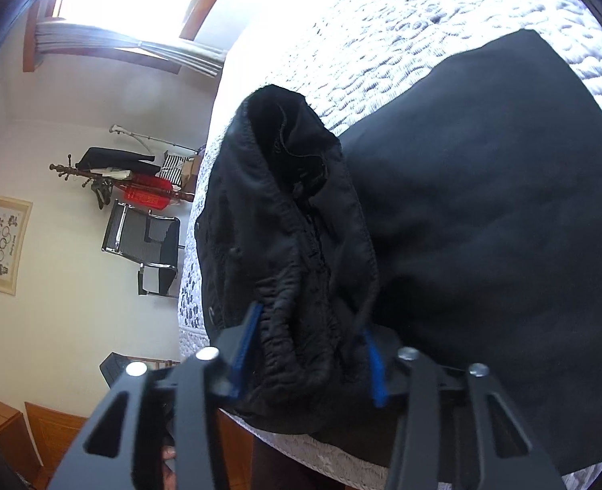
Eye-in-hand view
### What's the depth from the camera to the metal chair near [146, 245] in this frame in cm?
Around 168.6 centimetres

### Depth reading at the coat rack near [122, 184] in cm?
Around 175.5 centimetres

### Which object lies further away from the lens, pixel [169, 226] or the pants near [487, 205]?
Pixel [169, 226]

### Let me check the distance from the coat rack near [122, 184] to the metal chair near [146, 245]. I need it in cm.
Around 68.2 centimetres

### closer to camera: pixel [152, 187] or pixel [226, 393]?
Pixel [226, 393]

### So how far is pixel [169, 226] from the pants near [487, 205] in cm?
Around 215.8 centimetres

